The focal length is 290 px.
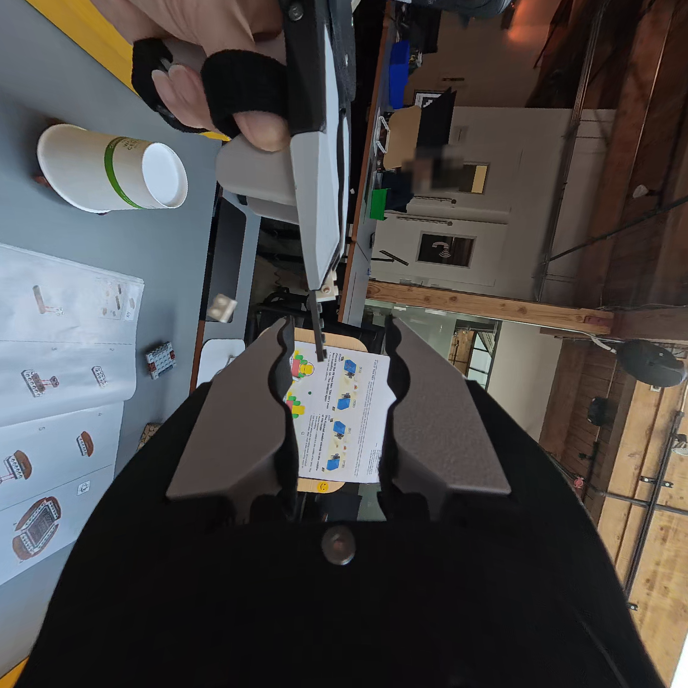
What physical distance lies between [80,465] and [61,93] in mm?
455

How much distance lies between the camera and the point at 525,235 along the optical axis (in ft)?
14.128

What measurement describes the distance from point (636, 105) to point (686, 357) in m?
3.180

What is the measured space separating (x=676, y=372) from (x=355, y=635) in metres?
3.141

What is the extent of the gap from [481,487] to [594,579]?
21 millimetres

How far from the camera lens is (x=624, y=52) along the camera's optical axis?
12.721 feet

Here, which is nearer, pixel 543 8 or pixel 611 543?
pixel 611 543

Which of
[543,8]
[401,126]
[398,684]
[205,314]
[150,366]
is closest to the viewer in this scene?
[398,684]

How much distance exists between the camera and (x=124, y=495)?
0.202ft

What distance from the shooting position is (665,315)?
80.37 inches

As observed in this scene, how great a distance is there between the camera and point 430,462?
68 millimetres

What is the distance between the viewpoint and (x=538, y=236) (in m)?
4.265

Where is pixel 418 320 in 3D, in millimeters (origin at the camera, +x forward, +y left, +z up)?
(4217, -1086, 348)

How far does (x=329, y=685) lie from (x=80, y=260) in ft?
1.580

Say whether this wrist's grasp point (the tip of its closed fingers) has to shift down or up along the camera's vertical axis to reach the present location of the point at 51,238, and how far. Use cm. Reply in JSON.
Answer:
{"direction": "up", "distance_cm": 10.6}

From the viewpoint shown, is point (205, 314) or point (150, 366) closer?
point (150, 366)

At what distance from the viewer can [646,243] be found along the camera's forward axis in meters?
3.041

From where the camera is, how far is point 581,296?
385.2 centimetres

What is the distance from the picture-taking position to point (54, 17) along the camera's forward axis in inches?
11.31

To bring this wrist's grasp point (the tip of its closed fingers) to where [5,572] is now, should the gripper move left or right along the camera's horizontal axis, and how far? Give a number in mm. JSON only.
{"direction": "left", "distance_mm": 397}

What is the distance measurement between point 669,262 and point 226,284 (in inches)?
139.01

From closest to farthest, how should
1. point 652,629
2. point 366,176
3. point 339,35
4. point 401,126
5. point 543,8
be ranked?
point 339,35 < point 366,176 < point 401,126 < point 652,629 < point 543,8

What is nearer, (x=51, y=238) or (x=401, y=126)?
(x=51, y=238)

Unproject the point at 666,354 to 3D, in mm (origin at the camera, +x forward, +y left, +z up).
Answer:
(2145, -2397, -76)

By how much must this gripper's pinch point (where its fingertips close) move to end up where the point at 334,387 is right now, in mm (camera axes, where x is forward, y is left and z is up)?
(451, 19, -105)

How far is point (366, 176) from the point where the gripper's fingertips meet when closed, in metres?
1.879

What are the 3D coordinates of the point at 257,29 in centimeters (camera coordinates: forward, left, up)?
(13.2, 4.0, 14.3)
